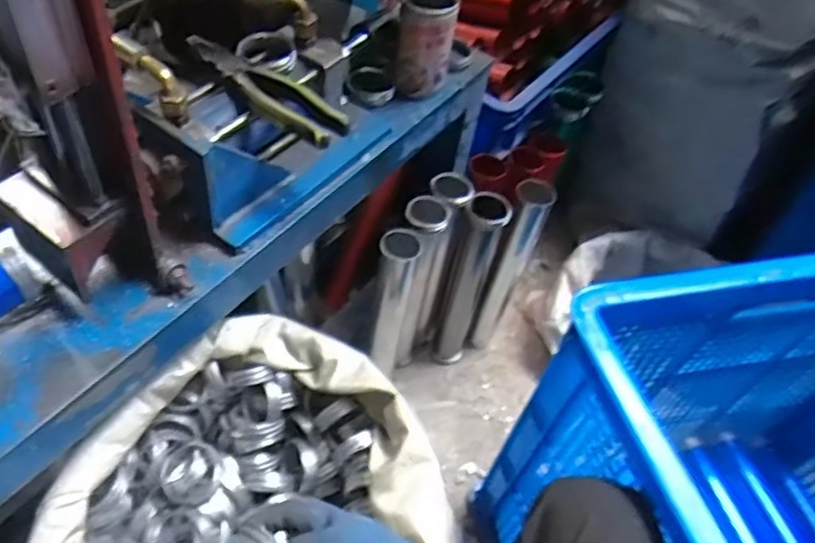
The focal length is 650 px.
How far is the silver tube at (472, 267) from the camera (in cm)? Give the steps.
Opposite edges: (495, 192), (435, 358)
Physical size parallel to the image plane ≈ 27.2 cm
Size in pixels = sqrt((495 - 435)^2 + (358 - 192)^2) = 177 px
Distance from the camera = focal length * physical size / size in pixels = 650 * 27.2 / 177 = 99.9 cm
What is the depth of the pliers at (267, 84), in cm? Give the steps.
Opposite edges: (186, 42), (349, 132)
Physical size parallel to the image plane ≈ 17.5 cm
Size in pixels = sqrt((349 - 186)^2 + (132 - 42)^2) = 186 px
Distance from the camera = focal length * physical size / size in pixels = 650 * 17.5 / 186 = 61.2 cm
